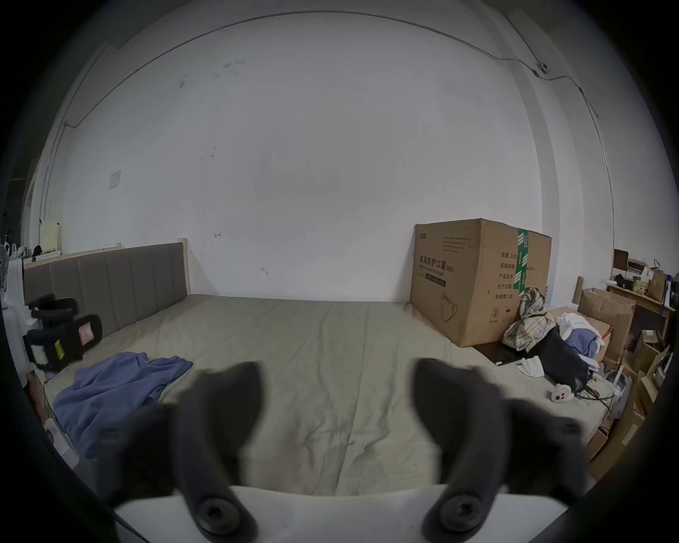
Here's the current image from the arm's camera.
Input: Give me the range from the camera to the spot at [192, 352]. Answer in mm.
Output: That's 525 mm.
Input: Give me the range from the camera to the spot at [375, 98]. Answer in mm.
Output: That's 1009 mm.
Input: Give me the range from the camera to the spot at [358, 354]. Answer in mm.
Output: That's 637 mm.
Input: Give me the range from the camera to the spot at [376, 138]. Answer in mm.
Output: That's 1066 mm.
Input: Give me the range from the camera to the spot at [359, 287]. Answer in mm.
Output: That's 1222 mm.
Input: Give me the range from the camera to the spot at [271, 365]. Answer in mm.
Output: That's 542 mm.
